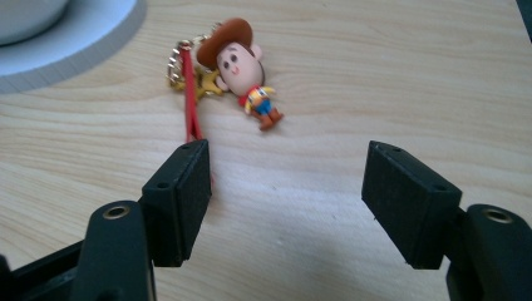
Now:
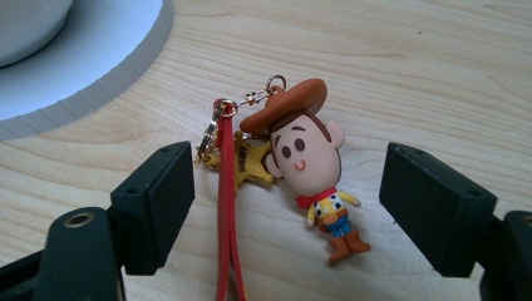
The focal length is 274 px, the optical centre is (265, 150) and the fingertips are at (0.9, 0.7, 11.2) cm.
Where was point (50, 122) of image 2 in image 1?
[59, 75]
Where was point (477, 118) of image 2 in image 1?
[360, 50]
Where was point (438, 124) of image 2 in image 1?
[334, 55]
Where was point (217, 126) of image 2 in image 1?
[180, 58]
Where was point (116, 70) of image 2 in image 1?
[106, 37]
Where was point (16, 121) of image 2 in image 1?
[34, 73]
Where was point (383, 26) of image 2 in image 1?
[299, 3]
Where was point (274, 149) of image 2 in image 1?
[219, 68]
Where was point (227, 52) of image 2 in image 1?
[188, 26]
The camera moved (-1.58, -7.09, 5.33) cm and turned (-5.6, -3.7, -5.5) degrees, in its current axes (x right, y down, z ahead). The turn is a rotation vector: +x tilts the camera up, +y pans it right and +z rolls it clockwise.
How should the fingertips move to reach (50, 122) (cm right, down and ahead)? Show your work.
Match in image 1: (59, 75)
Lens distortion: small
Without the rotation = (59, 75) rotated by (5.6, 3.7, 5.5) degrees = (88, 31)
Disparity in y = 31 − 122 = -91 px
Pixels from centre = 31 − 150 = -119 px
Depth = (focal length × move down − pixels from centre × move ahead) / disparity = (274 × (-7.09) − (-119) × 5.33) / (-91) = (-1942.66 − (-634.27)) / (-91) = -1308.39 / (-91) = 14.4 cm
Right of the camera = (x − centre x) × depth / focal length = (50 − 265) × 14.4 / 274 = -11.3 cm
Down from the camera = (y − centre y) × depth / focal length = (122 − 150) × 14.4 / 274 = -1.5 cm
Offset = (right, down, depth) − fingertips = (-11.3, -1.5, 14.4) − (0.9, 0.7, 11.2) = (-12.2, -2.2, 3.2) cm
Would closing now pinch that exact spot? no
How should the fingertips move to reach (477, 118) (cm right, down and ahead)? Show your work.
Match in image 1: (360, 50)
Lens distortion: small
Without the rotation = (360, 50) rotated by (5.6, 3.7, 5.5) degrees = (396, 27)
Disparity in y = 27 − 118 = -91 px
Pixels from centre = 27 − 150 = -123 px
Depth = (focal length × move down − pixels from centre × move ahead) / disparity = (274 × (-7.09) − (-123) × 5.33) / (-91) = (-1942.66 − (-655.59)) / (-91) = -1287.07 / (-91) = 14.1 cm
Right of the camera = (x − centre x) × depth / focal length = (477 − 265) × 14.1 / 274 = 10.9 cm
Down from the camera = (y − centre y) × depth / focal length = (118 − 150) × 14.1 / 274 = -1.6 cm
Offset = (right, down, depth) − fingertips = (10.9, -1.6, 14.1) − (0.9, 0.7, 11.2) = (10.0, -2.3, 2.9) cm
Would closing now pinch that exact spot? no
